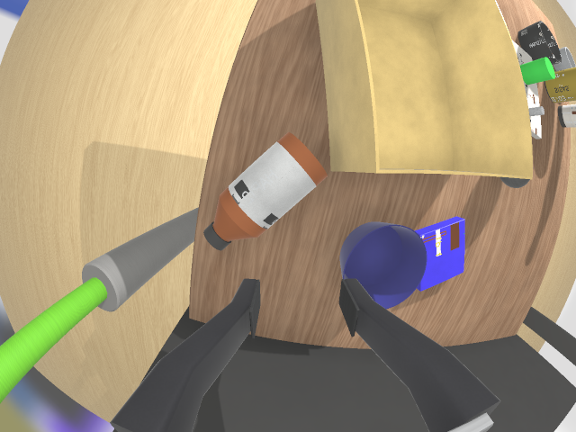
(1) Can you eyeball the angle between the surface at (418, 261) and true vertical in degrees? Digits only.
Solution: 9
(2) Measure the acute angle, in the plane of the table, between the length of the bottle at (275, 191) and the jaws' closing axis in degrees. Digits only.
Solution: 42
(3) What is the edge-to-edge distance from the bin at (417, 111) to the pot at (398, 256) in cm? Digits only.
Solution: 5.5
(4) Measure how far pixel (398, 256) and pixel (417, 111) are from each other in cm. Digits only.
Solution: 19.4
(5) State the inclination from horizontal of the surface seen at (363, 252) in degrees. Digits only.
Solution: 0
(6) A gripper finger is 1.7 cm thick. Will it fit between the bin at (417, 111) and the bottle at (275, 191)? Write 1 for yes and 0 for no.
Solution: 0
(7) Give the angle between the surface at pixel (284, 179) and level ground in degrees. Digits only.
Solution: 6
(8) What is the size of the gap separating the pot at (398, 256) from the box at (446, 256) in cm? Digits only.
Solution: 1.4
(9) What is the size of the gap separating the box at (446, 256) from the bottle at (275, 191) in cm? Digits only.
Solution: 14.3
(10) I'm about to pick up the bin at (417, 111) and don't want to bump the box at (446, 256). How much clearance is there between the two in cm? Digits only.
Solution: 6.5
